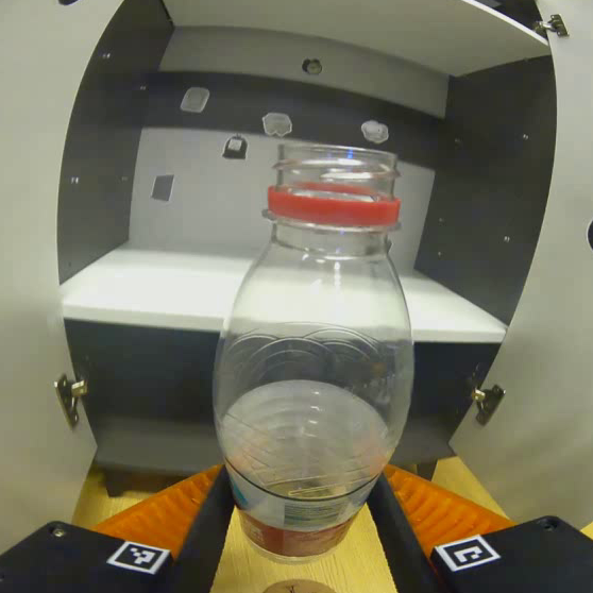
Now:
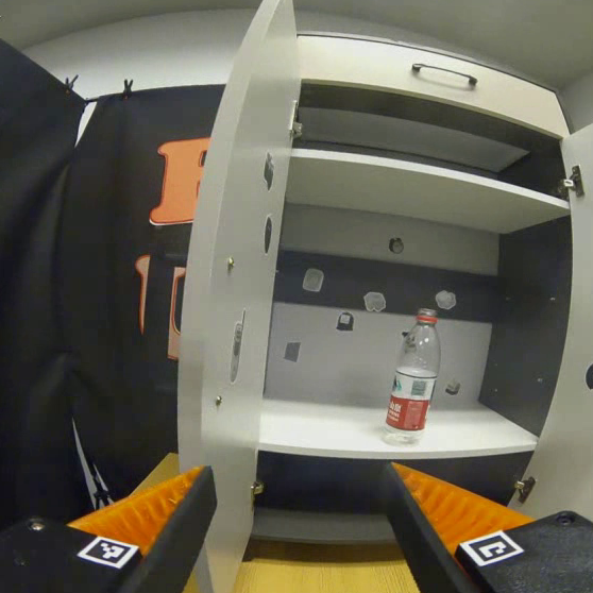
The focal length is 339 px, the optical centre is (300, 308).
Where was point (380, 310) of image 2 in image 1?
[284, 135]
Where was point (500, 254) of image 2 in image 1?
[448, 97]
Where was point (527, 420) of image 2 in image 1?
[488, 297]
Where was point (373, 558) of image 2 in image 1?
hidden
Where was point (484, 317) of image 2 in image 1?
[425, 162]
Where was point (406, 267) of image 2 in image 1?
[324, 90]
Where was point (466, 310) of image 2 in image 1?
[401, 150]
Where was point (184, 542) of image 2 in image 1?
on the gripper
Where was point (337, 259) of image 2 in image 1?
[230, 77]
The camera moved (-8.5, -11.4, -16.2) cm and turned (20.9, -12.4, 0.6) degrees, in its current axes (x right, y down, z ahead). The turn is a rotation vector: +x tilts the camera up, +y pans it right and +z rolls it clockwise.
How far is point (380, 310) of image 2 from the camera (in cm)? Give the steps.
In image 1: (284, 135)
Lens distortion: too large to triangulate
Depth by eye ≈ 69.1 cm
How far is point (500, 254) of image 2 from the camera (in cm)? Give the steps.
In image 1: (448, 97)
Lens distortion: too large to triangulate
Depth by eye ≈ 67.3 cm
